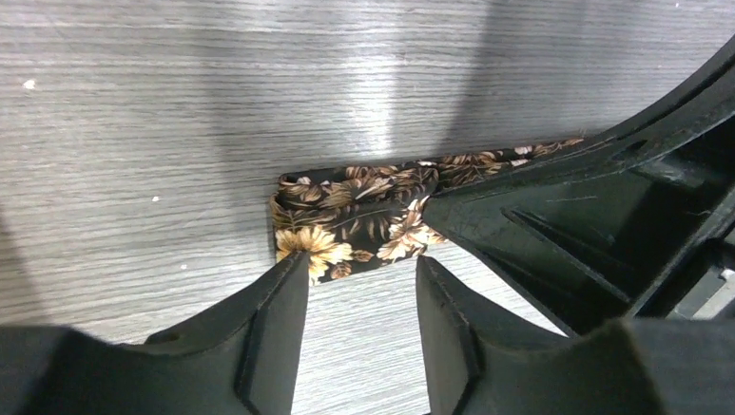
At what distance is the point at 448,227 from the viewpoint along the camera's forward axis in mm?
163

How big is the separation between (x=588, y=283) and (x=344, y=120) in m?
0.099

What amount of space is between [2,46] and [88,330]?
0.329ft

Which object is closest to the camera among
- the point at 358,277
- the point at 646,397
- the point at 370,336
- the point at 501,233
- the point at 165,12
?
the point at 646,397

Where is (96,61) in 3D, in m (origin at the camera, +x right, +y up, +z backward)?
(-0.075, 0.041, -0.113)

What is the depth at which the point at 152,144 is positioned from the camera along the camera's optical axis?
0.423 ft

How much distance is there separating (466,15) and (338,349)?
162 millimetres

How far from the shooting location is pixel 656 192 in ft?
0.369

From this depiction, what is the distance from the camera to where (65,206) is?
5.05 inches

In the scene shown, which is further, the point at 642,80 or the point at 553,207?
the point at 642,80

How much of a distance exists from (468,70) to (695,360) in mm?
140

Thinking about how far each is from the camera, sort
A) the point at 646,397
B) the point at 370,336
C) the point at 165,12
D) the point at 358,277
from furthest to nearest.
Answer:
the point at 370,336, the point at 358,277, the point at 165,12, the point at 646,397

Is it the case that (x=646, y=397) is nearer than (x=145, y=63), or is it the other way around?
(x=646, y=397)

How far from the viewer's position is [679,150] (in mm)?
102

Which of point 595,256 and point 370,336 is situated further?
point 370,336

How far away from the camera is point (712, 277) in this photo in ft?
0.320

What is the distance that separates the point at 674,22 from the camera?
0.596ft

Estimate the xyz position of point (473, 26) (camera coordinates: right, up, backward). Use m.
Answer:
(0.038, 0.066, -0.148)

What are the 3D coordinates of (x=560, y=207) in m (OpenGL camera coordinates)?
(0.062, 0.000, -0.132)

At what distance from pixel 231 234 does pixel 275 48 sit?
69 millimetres

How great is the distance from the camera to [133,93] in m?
0.120

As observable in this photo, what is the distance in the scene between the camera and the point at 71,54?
0.362 feet

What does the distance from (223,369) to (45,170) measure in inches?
3.99
